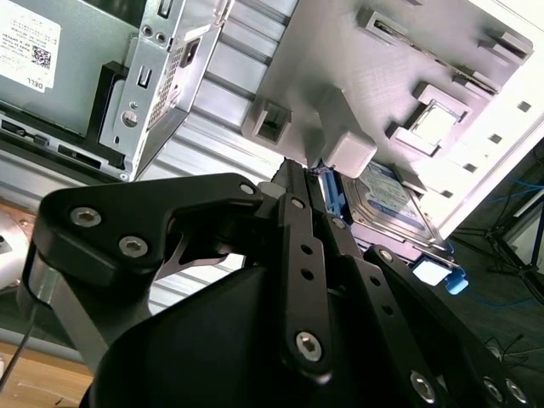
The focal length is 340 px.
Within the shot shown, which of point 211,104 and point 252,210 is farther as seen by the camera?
point 211,104

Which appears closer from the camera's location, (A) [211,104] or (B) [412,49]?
(B) [412,49]

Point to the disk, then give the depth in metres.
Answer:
(393, 198), 0.308 metres

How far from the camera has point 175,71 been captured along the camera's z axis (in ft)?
0.92

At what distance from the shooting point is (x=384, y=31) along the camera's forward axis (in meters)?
0.29

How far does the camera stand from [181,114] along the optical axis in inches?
13.61

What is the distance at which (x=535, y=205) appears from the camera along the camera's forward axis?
1.20 metres

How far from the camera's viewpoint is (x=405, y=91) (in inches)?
13.31

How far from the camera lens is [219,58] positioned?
0.33m

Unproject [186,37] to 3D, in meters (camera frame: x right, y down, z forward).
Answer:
(-0.049, -0.094, 0.192)

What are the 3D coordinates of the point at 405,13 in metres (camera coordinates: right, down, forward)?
(0.122, -0.170, 0.300)

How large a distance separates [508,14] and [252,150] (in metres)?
0.28

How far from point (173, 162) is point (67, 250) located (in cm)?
34.2

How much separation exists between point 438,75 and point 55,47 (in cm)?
32.1

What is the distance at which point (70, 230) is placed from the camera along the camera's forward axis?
0.225ft

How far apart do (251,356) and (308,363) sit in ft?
0.04

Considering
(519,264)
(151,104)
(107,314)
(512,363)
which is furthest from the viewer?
(512,363)

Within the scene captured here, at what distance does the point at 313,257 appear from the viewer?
0.09 m
